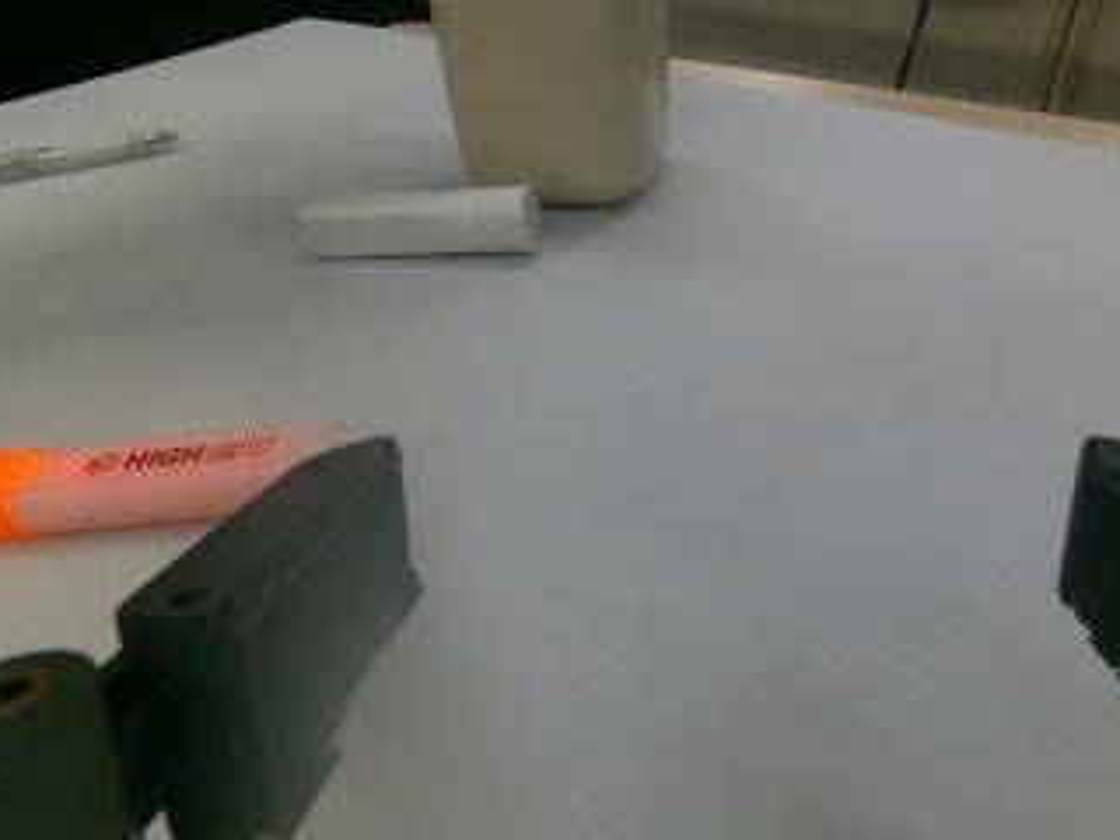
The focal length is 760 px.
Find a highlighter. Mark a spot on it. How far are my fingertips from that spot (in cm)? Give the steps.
Where the fingertips would meet: at (727, 477), depth ≈ 11.2 cm
Highlighter: at (120, 477), depth ≈ 18.8 cm
Ahead = object depth - fingertip depth = 18.8 - 11.2 = 7.6 cm
Right of the fingertips ≈ -14.5 cm
Down from the fingertips ≈ 0.6 cm
Distance = sqrt(ahead^2 + right^2 + down^2) = sqrt(7.6^2 + (-14.5)^2 + 0.6^2) = 16.4 cm
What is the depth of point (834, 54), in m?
1.419
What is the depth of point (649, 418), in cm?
22.5
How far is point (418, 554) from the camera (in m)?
0.188
